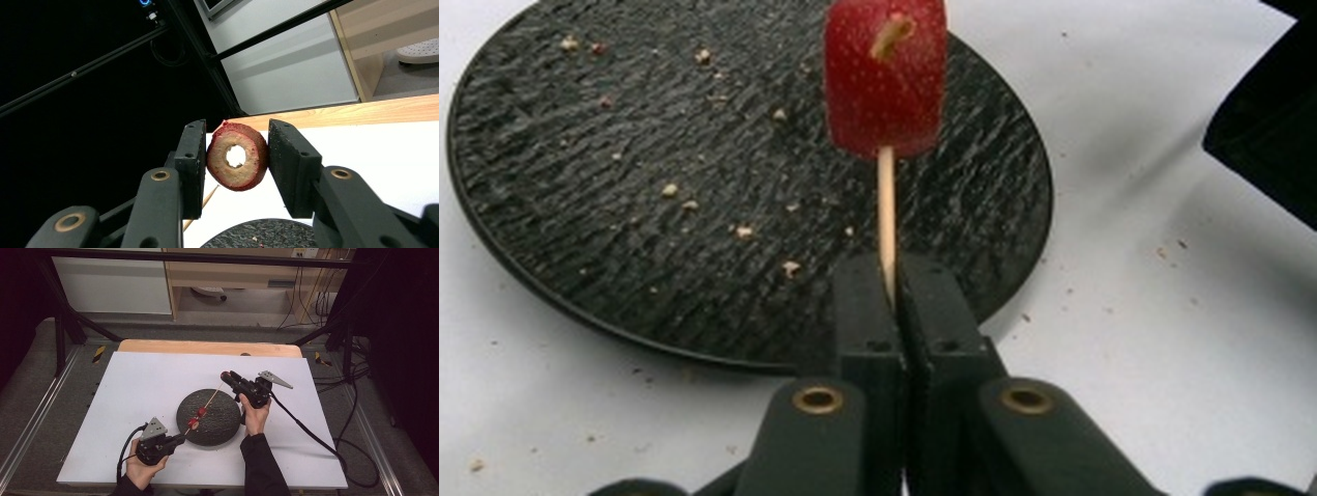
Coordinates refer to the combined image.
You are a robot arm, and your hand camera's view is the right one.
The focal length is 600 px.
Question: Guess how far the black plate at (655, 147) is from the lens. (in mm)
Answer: Around 206 millimetres.

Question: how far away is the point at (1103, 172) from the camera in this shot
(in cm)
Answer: Close to 28 centimetres.

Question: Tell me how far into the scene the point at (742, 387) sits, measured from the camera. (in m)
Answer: Looks like 0.17 metres.

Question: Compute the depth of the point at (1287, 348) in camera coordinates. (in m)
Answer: Close to 0.23 metres.

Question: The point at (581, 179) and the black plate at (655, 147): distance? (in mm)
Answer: Approximately 30 millimetres.

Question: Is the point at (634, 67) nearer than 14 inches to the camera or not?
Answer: yep

